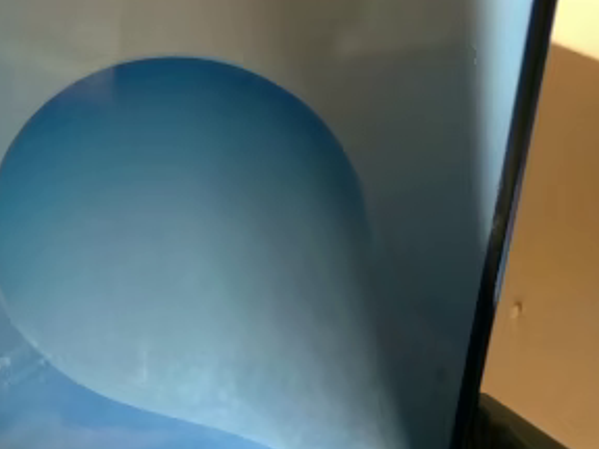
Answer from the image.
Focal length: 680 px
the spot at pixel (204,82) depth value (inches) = 2.9
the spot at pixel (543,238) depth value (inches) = 32.1
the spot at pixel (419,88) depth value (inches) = 3.0
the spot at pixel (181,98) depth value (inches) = 2.9
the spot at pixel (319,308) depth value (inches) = 3.3
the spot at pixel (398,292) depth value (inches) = 3.3
